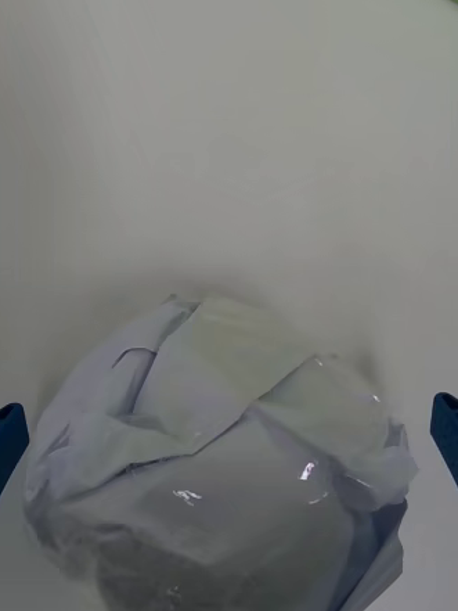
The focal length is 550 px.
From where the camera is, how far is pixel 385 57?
0.591 ft

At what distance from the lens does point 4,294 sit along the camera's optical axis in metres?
0.148

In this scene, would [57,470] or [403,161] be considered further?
[403,161]

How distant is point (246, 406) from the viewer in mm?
98

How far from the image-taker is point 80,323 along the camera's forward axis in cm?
15.0

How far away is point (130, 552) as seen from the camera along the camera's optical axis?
0.295 feet

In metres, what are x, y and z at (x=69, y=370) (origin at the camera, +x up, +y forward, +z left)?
(-0.017, 0.146, 0.042)

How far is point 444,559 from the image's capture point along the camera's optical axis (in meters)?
0.157

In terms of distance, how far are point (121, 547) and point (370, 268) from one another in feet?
0.360

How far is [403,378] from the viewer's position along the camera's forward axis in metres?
0.162

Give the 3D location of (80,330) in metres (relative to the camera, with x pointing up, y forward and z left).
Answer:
(-0.007, 0.149, 0.040)

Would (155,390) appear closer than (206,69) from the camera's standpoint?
Yes

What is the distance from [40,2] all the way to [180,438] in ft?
0.482

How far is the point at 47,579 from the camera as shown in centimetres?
13.9

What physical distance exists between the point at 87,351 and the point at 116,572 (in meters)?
0.069

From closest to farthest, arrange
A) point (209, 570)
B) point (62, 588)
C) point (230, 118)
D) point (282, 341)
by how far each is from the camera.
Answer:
point (209, 570)
point (282, 341)
point (62, 588)
point (230, 118)

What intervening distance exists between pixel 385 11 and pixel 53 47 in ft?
0.374

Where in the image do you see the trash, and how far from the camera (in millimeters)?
(217, 493), 93 millimeters
